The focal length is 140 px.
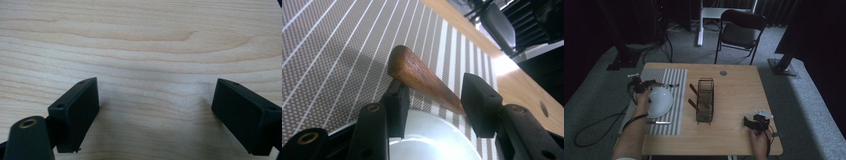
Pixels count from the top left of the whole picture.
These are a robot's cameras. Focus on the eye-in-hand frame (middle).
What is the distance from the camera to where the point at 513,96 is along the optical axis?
0.306 meters

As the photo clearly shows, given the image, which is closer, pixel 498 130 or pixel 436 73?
pixel 498 130

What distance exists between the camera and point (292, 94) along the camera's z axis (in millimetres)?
96

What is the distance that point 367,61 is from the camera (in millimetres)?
135

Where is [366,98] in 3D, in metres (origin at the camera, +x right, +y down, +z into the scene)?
(-0.048, 0.016, 0.123)

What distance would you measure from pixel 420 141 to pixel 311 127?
84 mm

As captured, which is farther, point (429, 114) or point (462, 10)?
point (462, 10)

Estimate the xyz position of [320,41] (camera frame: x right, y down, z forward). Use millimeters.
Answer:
(-83, -31, 117)

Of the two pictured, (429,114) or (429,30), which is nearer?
(429,114)

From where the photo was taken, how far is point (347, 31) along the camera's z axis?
133 millimetres

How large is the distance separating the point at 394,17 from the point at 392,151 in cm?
14.5

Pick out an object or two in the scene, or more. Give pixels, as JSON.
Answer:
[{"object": "wooden-handled utensil", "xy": [422, 78]}]

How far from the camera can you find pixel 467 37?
271mm

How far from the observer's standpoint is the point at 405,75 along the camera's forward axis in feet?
0.267

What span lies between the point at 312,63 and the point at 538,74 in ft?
5.382

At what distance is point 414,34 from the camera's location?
18.5 cm

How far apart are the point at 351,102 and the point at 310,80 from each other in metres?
0.032

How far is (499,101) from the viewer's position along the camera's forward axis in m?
0.072
